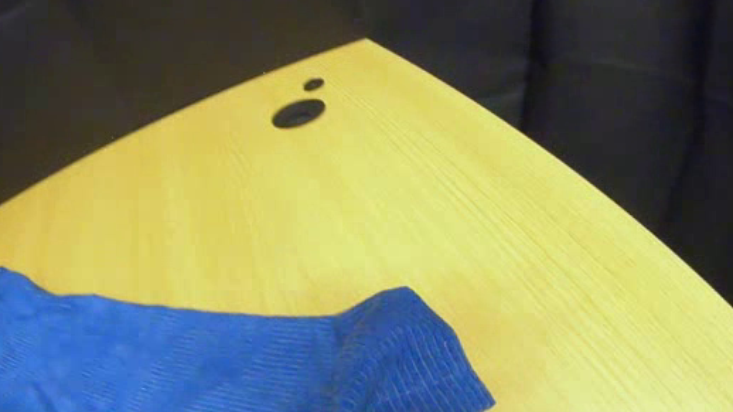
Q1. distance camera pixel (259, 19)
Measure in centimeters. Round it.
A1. 49

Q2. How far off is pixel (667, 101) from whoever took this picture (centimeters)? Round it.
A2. 52

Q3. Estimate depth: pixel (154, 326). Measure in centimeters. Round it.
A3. 25

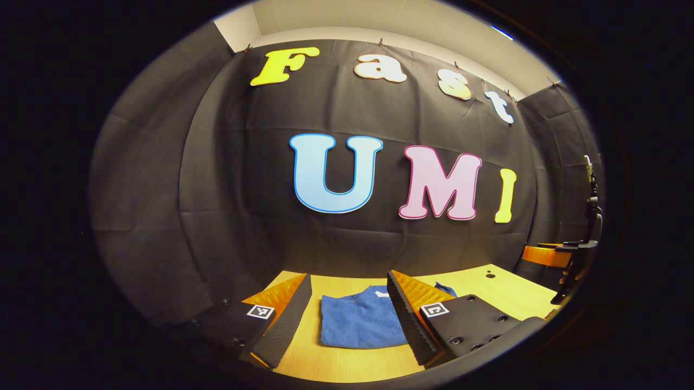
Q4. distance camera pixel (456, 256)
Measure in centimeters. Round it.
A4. 65

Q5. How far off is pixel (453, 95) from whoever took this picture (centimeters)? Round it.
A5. 54

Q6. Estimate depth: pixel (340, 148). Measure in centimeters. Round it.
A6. 59

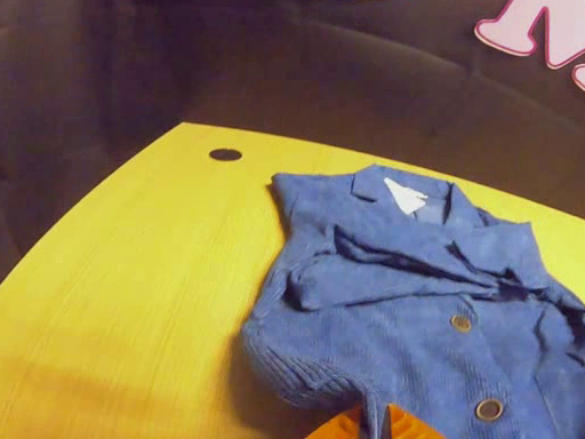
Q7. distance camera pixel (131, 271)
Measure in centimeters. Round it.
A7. 34

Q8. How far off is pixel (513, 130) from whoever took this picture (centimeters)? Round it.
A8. 61

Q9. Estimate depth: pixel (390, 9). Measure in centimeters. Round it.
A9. 50

